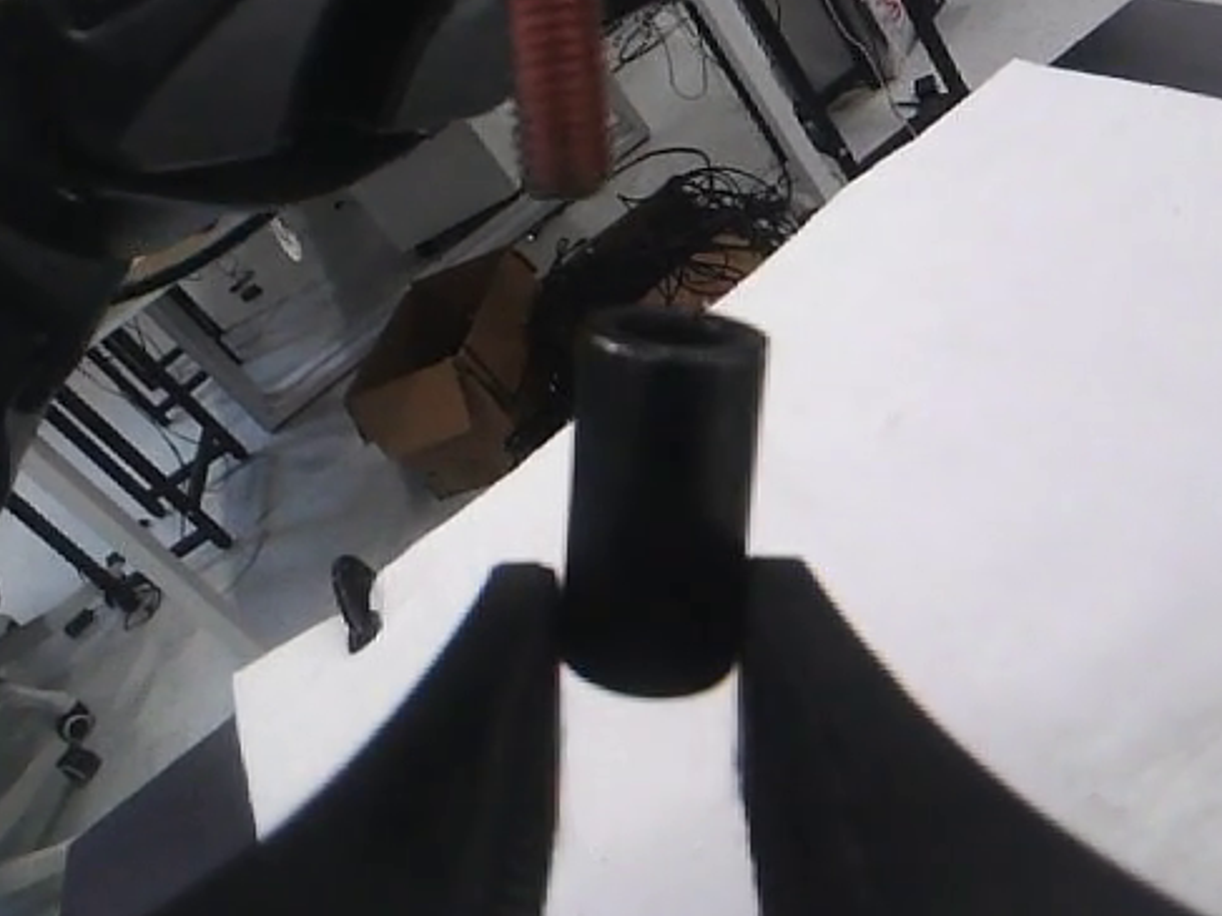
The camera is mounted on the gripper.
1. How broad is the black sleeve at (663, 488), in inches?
0.7 in
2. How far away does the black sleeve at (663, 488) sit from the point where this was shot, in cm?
10.8 cm
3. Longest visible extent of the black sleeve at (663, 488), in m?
0.035 m
